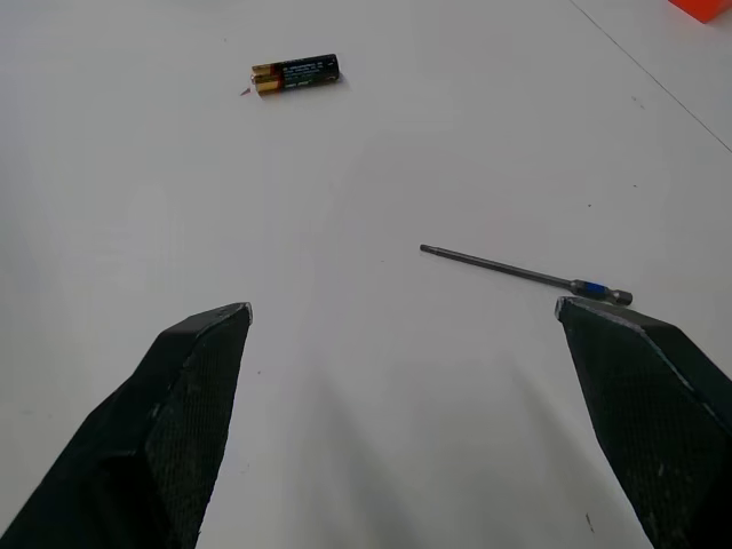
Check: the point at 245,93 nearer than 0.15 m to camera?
nope
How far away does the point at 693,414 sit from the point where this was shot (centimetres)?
6.2 cm
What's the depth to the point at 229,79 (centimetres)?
25.7 cm
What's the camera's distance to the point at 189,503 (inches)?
2.6 in
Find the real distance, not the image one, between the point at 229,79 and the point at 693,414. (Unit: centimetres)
26.5 cm
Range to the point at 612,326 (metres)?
0.082 m
